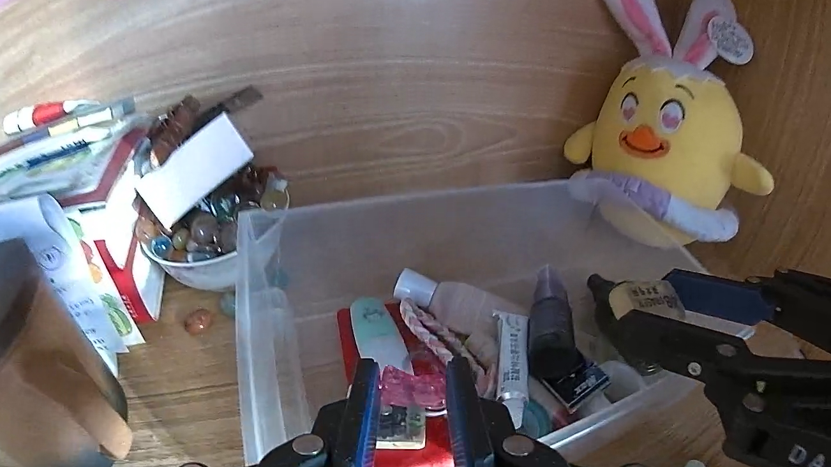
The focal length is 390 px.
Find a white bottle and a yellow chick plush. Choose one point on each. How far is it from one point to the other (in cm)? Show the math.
White bottle: pixel (463, 307), depth ≈ 23.5 cm
Yellow chick plush: pixel (664, 137), depth ≈ 25.6 cm
Gap across the image ≈ 21.5 cm
Depth gap = 25.6 - 23.5 = 2.1 cm
Straight-line distance = √(gap across the image² + depth gap²) = √(21.5² + 2.1²) = 21.6 cm
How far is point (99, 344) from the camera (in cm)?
18.2
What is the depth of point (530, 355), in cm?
19.2
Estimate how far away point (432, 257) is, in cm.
25.5
